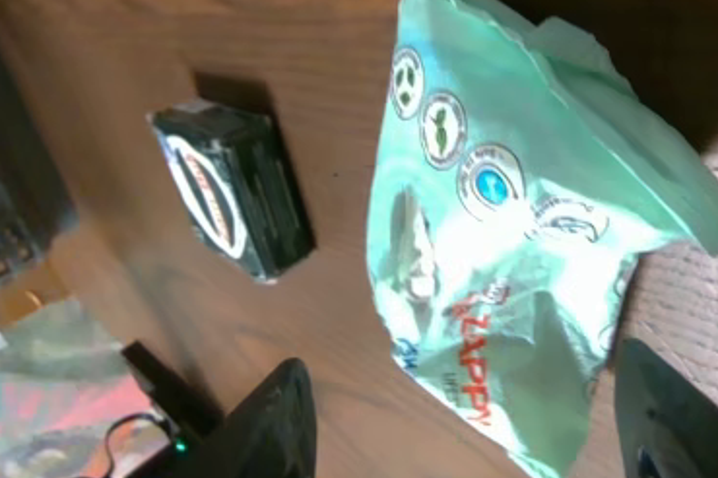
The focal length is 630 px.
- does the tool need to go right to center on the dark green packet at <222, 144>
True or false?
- False.
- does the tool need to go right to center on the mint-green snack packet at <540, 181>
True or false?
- True.
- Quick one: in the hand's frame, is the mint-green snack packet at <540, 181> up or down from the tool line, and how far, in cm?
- Up: 2.7 centimetres.
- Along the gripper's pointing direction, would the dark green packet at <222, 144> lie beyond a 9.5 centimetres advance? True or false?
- True.
